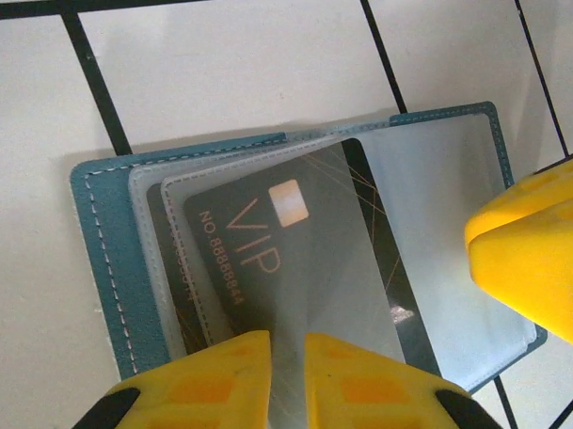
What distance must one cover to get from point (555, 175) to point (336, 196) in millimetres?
77

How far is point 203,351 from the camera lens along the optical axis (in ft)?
0.26

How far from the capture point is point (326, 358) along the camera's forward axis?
2.98 inches

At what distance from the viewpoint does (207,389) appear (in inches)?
2.78

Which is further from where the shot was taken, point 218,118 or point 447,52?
point 447,52

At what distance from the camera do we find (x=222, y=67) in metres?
0.11

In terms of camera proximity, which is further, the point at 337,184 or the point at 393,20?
the point at 393,20

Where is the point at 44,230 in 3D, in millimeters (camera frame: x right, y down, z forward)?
(-56, 4, 85)

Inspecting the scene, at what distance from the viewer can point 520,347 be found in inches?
5.85

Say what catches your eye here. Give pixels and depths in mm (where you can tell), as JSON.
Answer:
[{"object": "dark VIP card", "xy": [263, 256], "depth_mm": 98}, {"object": "open card holder", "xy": [98, 252], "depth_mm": 86}, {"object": "clear sleeve leaf", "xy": [357, 312]}]

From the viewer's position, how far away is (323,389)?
6.4 cm

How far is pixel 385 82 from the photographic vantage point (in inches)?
5.45

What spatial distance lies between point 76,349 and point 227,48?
9.1 cm

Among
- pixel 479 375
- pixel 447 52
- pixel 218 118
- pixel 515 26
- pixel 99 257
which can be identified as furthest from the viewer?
pixel 515 26

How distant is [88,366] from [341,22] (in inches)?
5.18

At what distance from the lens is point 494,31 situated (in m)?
0.17

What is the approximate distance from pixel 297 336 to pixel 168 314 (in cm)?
3.5

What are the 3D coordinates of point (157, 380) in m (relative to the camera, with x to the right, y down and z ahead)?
(-0.023, 0.030, 0.067)
